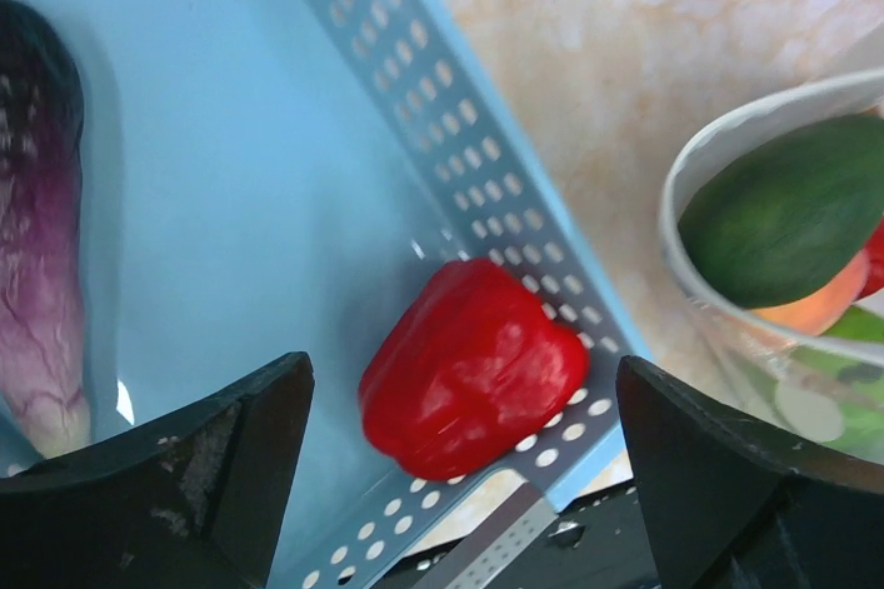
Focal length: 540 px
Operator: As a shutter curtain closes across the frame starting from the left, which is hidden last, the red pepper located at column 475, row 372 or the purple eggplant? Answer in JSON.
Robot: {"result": "the red pepper"}
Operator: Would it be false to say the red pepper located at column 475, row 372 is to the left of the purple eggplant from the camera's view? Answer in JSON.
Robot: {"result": "yes"}
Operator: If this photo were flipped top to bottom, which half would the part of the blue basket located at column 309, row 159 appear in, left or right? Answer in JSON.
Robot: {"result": "left"}
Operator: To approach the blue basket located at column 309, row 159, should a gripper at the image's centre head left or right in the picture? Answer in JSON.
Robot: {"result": "left"}
